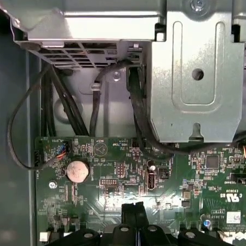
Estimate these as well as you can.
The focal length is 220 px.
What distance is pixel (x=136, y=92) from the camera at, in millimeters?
Approx. 127 mm.

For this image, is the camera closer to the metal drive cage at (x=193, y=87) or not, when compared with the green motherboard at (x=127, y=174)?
Yes.

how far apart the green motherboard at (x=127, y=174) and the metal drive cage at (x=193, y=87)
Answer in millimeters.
Approx. 114 mm.

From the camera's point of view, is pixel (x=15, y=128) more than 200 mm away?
No.

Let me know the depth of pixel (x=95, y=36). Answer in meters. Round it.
Approx. 0.11 m.

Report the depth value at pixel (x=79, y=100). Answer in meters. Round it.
Approx. 0.21 m.

